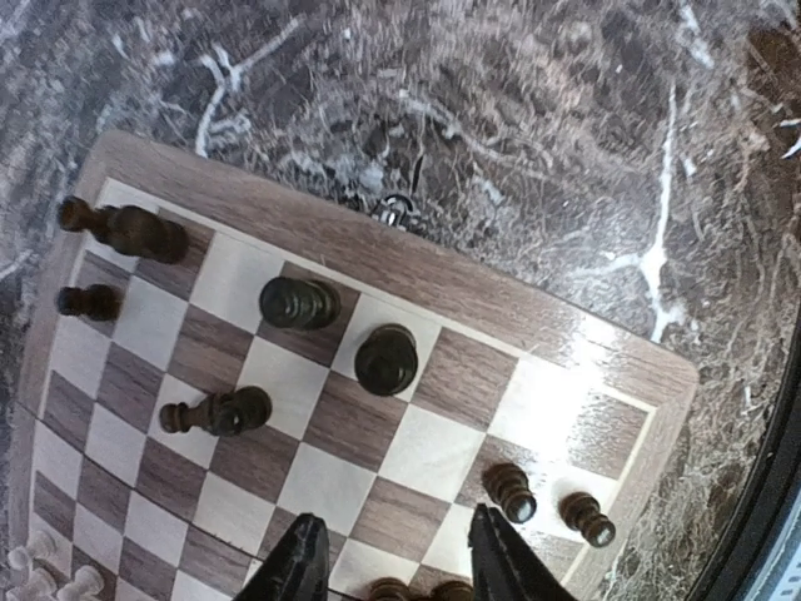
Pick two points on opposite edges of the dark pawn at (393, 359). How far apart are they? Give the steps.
True size ≈ 1.5 cm
Opposite edges: (355, 365), (415, 356)
Apparent size = √((415 - 355)² + (365 - 356)²) = 61 px
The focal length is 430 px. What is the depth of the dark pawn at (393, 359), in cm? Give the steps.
Distance = focal length × true size / apparent size = 430 × 1.5 / 61 = 10.6 cm
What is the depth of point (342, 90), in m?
0.179
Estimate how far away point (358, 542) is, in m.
0.149
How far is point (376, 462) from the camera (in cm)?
15.0
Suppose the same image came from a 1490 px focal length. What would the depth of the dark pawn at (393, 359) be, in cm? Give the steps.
Distance = focal length × true size / apparent size = 1490 × 1.5 / 61 = 36.6 cm
